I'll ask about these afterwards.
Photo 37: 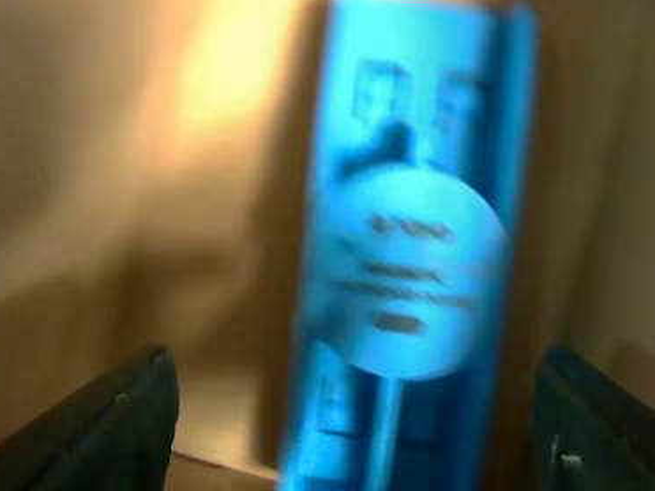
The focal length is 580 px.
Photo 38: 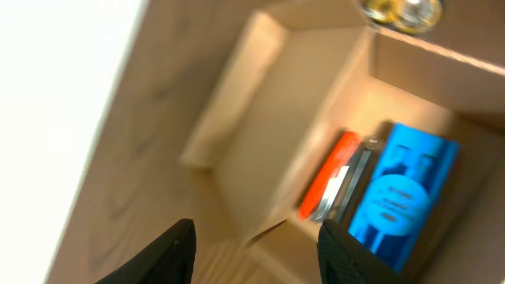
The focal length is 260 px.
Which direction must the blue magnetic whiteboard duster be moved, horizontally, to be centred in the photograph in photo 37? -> Left.
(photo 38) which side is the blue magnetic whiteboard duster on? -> Right.
